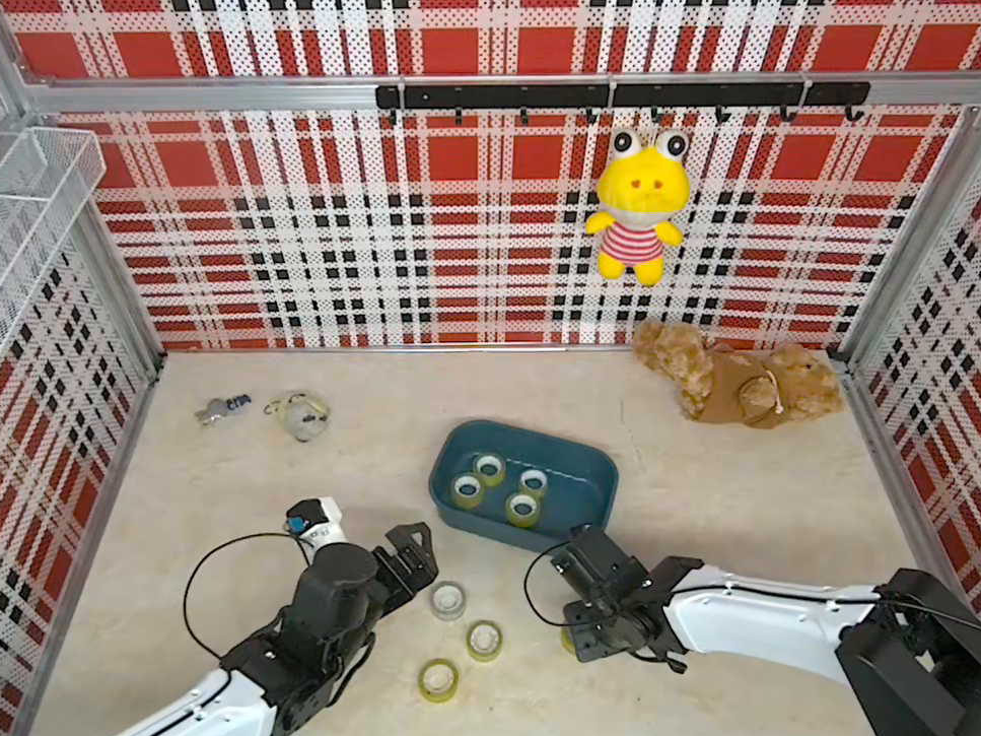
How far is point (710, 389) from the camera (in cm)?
107.8
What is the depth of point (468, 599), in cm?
95.1
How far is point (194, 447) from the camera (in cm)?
113.5
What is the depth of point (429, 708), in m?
0.89
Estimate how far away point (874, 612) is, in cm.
50.6
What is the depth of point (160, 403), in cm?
118.7
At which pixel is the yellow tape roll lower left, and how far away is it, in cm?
(437, 682), 89.0 cm
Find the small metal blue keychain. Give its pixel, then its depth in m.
(217, 410), 1.132 m
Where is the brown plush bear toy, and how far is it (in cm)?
(784, 388), 107.9 cm
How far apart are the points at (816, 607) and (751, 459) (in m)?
0.60
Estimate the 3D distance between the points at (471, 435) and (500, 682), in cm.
33.9
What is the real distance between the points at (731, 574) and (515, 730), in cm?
36.3
